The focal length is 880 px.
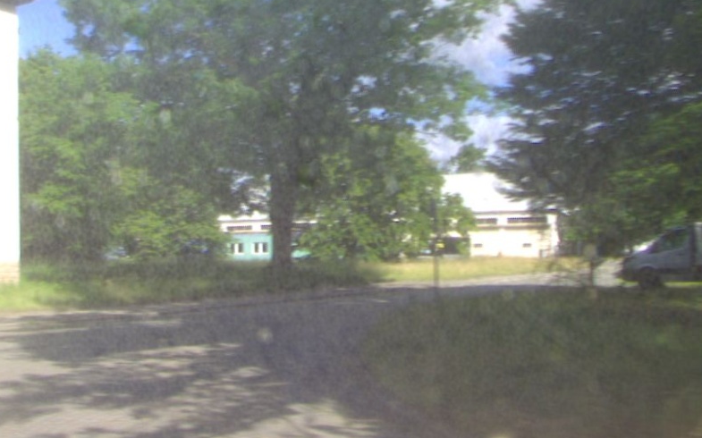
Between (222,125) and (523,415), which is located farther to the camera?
(222,125)

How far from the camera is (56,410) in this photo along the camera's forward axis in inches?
320

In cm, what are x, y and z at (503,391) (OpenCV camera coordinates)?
(144, 161, 872)

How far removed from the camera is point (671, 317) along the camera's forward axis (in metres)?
14.8

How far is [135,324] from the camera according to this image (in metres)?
17.2

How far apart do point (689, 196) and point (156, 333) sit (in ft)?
37.5

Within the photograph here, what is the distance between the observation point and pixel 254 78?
31996 millimetres

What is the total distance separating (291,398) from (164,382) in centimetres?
166

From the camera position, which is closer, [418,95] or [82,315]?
[82,315]

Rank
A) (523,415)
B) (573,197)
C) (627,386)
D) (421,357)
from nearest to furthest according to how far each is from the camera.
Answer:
(523,415) → (627,386) → (421,357) → (573,197)

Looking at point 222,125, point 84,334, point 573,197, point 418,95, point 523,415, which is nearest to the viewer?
point 523,415

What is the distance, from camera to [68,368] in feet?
35.7

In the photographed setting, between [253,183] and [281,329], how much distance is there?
13.2 meters

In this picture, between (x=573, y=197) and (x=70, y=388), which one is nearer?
(x=70, y=388)

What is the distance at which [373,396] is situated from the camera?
958 cm

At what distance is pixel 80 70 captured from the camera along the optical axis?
93.9 feet

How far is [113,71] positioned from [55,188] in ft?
63.6

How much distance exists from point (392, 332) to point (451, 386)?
506 cm

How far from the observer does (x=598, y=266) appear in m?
22.6

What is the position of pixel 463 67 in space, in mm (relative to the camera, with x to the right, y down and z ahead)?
(4274, -5646, 35285)

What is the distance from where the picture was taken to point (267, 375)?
11.1 m

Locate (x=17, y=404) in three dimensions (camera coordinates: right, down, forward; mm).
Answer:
(-3317, 1770, 8340)

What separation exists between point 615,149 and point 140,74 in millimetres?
16451
